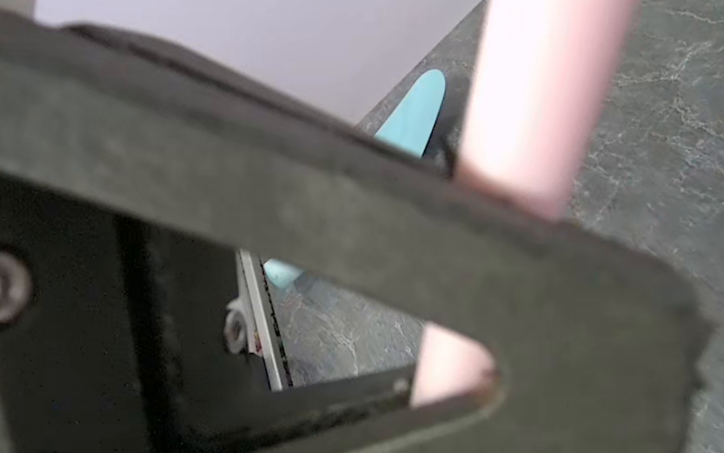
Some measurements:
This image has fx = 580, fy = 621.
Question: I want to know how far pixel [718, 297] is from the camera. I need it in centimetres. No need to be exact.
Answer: ~27 cm

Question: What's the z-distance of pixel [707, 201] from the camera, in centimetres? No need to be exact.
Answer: ~30 cm

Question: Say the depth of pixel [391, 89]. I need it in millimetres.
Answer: ~583 mm

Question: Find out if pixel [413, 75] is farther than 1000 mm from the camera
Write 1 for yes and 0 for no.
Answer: 0

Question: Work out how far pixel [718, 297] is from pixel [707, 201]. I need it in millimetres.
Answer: ~52 mm

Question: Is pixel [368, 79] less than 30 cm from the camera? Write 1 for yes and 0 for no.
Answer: 0

